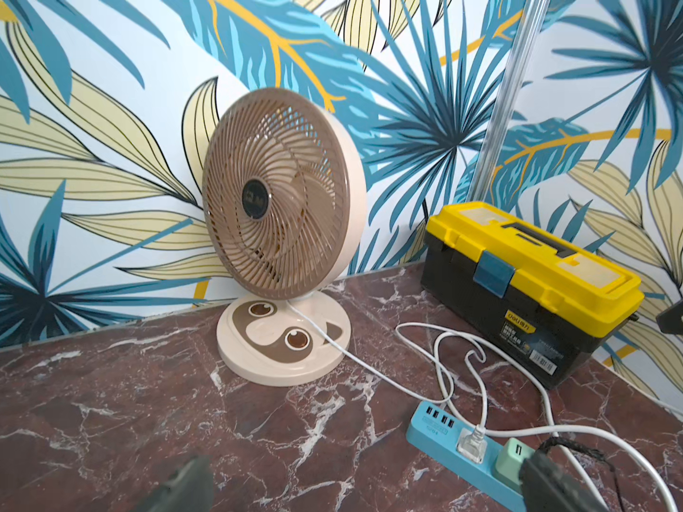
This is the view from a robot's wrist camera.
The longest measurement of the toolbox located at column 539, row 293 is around 13.2 in.
